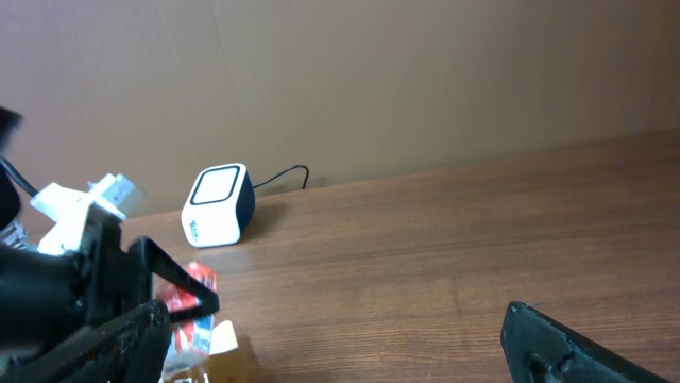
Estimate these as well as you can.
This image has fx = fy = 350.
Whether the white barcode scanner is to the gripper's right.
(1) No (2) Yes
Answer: 1
